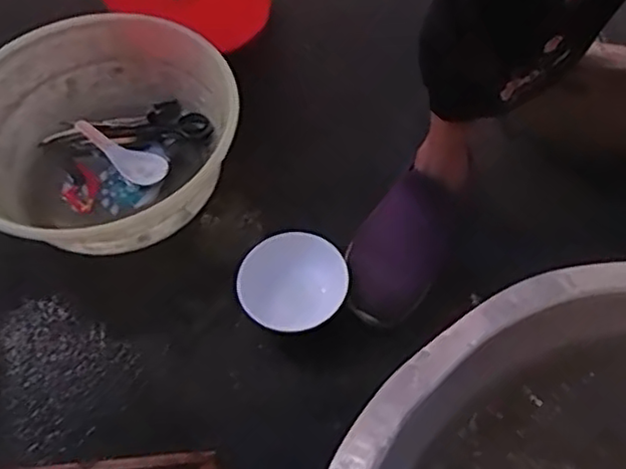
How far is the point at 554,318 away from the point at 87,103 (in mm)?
662

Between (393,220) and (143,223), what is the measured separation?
0.283m

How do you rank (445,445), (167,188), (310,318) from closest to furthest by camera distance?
(445,445)
(310,318)
(167,188)

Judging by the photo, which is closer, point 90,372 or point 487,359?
point 487,359

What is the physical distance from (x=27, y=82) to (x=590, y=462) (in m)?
0.772

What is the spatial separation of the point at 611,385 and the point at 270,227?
0.426 m

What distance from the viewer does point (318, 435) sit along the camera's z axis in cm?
70.5

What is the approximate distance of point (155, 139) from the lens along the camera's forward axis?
2.914 ft

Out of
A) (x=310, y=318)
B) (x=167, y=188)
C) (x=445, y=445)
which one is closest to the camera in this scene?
(x=445, y=445)

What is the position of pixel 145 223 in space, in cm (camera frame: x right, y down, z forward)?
(-18.1, -1.3, 75.2)

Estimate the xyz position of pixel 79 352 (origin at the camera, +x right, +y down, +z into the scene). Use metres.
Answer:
(-0.249, 0.126, 0.760)

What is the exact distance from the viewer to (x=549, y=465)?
0.547 metres

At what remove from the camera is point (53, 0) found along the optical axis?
1.201 meters

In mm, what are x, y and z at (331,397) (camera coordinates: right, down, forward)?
(21, 174, 725)

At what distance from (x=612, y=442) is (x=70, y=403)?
53.2cm

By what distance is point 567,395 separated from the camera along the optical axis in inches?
22.83

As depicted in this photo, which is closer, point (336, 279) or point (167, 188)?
point (336, 279)

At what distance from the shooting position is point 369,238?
78.4 centimetres

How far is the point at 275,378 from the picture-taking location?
0.730 metres

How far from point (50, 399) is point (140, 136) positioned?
13.50 inches

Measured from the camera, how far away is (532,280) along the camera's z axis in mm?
583

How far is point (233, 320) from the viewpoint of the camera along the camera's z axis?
76.4 centimetres

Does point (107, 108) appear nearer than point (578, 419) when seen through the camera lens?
No
